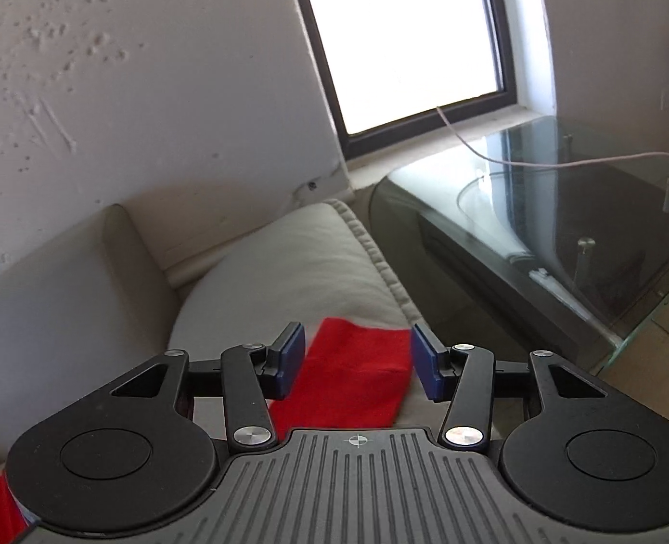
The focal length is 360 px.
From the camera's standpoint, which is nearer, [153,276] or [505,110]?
[153,276]

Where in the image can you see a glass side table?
[571, 216]

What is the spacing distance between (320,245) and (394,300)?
0.130 metres

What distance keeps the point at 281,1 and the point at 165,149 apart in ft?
0.882

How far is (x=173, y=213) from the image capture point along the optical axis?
0.517 meters

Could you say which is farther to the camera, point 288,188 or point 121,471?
point 288,188

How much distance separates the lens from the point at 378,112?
615 mm

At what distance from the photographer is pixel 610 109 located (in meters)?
0.585

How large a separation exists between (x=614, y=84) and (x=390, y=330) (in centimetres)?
80.5

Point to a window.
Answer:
(403, 33)

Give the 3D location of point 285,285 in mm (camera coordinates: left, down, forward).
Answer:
(53, 15, 389)

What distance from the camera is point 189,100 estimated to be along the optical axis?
43.7 cm

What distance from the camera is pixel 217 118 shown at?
46.1 centimetres

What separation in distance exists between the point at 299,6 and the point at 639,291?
55.8 cm

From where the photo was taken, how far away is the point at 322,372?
0.281 metres

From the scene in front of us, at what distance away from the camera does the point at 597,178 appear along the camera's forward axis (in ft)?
1.459

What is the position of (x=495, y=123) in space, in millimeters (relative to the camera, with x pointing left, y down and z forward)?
(-323, -301, 633)

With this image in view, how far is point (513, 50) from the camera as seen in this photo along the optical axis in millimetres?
586

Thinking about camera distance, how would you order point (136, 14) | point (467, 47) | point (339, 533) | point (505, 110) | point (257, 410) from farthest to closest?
point (505, 110) → point (467, 47) → point (136, 14) → point (257, 410) → point (339, 533)
